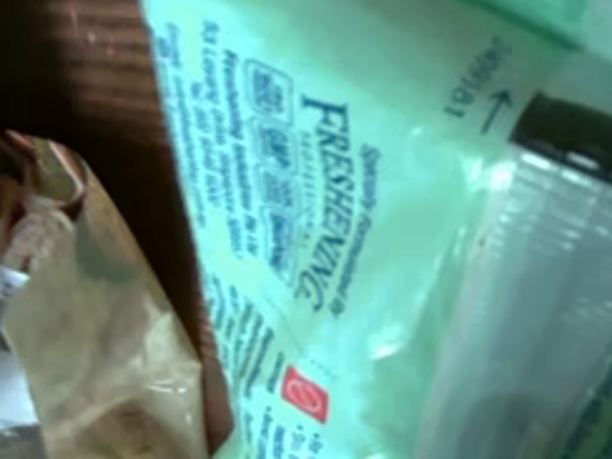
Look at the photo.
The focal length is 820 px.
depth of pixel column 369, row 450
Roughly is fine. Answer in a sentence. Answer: Its depth is about 8 cm.
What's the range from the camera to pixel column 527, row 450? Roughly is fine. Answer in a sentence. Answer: That's 7 cm.
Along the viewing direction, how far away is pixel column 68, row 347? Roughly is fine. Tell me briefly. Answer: Close to 14 cm.
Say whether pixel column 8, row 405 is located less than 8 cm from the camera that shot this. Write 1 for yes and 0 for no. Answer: 0
